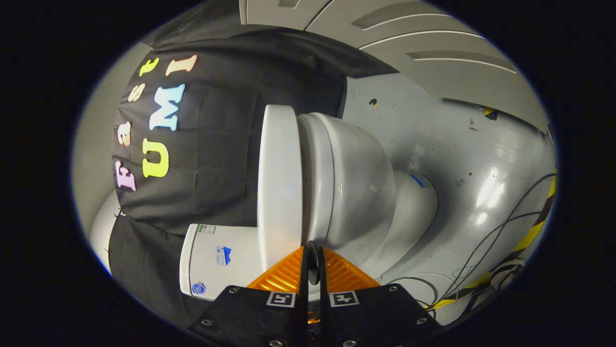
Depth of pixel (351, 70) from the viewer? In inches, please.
Depth: 29.3 in.
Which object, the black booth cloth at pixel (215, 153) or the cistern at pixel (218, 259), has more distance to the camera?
the black booth cloth
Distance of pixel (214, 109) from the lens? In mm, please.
Around 816 mm.
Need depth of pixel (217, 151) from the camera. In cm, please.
Looks like 91.3 cm.
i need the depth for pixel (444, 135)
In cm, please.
That's 35.4 cm.
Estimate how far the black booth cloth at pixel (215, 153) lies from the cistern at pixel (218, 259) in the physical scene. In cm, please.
Looks like 76.5 cm.
